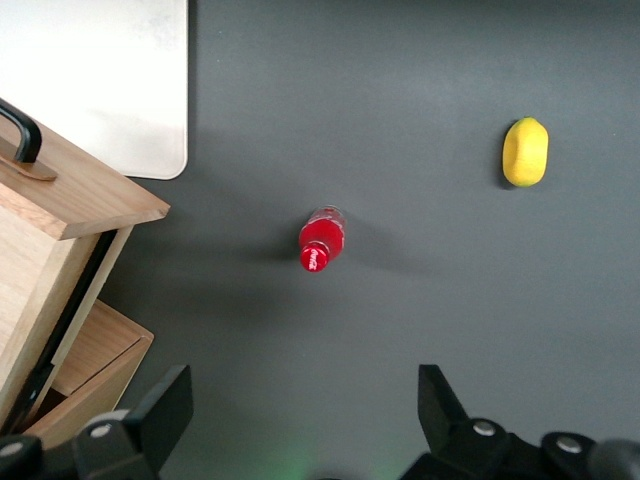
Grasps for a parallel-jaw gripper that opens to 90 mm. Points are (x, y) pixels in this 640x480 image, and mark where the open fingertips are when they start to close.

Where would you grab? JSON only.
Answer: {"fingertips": [[489, 151], [555, 153]]}

